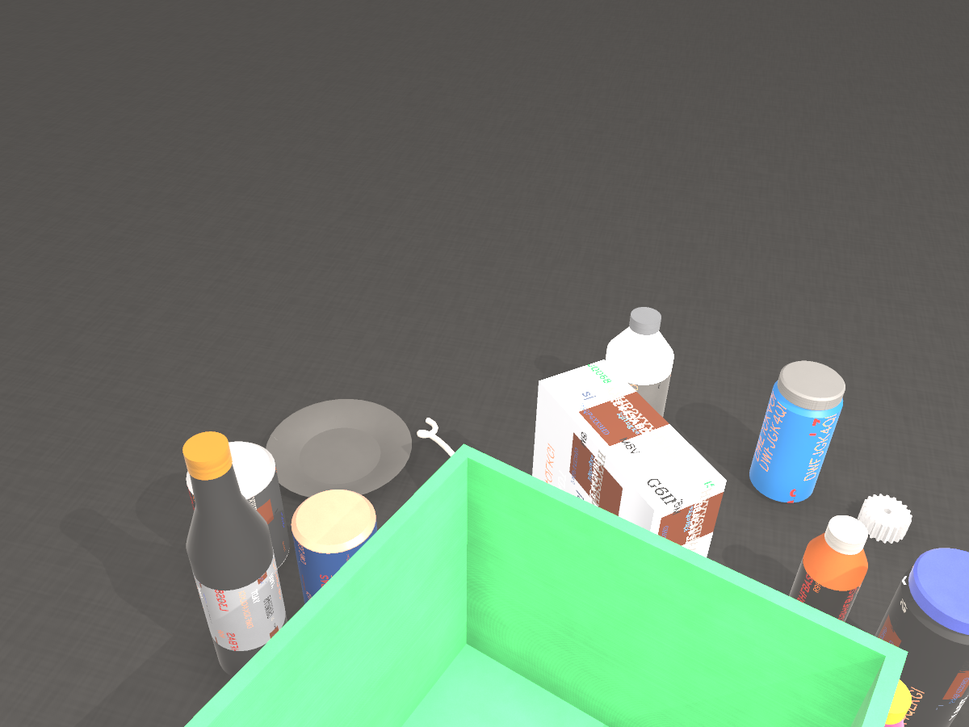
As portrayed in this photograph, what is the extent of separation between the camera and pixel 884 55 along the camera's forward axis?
6.309ft

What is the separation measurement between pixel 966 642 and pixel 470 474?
0.356 meters

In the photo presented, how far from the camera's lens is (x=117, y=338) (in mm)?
1079

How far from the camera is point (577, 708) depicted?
0.701 meters

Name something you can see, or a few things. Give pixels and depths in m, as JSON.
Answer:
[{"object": "plate", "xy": [339, 447], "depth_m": 0.928}, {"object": "gear", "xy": [885, 518], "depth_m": 0.840}]

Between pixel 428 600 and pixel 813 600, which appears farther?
pixel 813 600

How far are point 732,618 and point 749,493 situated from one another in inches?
14.31

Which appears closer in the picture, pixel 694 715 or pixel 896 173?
pixel 694 715

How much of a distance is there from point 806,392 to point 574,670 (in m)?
0.329

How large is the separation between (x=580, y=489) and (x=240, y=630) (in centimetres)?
28.2

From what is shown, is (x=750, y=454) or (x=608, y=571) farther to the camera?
(x=750, y=454)

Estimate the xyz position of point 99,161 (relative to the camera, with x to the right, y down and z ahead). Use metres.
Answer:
(-0.631, -0.330, 1.456)

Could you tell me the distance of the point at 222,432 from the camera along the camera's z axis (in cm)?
95.0

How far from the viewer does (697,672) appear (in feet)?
1.948

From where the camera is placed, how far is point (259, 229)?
1.292 meters

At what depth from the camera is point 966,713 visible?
0.706 m

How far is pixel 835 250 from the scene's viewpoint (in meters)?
1.269

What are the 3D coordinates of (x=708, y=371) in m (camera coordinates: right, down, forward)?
(0.264, 0.009, 1.046)
